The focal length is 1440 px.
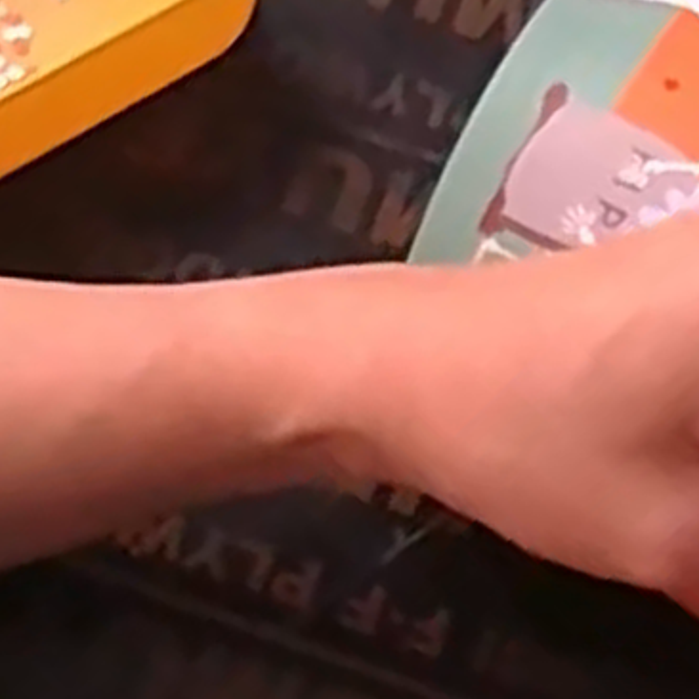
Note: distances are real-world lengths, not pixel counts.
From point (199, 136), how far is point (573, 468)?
254mm

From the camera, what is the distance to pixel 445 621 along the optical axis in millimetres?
413

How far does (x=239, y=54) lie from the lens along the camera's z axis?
0.48 metres

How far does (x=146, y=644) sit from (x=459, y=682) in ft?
0.29

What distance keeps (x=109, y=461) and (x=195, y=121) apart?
0.18 m

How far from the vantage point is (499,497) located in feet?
0.85

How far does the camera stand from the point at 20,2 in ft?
1.61

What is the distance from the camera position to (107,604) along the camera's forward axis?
39.8 cm

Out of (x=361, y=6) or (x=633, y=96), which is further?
(x=361, y=6)

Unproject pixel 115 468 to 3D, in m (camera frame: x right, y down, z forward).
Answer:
(-0.052, 0.026, 0.315)

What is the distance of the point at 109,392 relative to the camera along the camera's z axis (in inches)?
11.78

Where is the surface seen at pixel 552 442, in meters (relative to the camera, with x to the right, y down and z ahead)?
(0.034, 0.016, 0.246)

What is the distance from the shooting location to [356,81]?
480 millimetres

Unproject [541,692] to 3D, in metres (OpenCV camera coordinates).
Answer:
(0.054, 0.097, 0.404)

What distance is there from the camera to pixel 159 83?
1.516 ft

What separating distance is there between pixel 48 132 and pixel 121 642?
159 millimetres

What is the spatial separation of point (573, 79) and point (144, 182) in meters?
0.18

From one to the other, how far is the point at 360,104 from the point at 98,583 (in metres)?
0.18

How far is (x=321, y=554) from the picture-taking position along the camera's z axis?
0.42 m
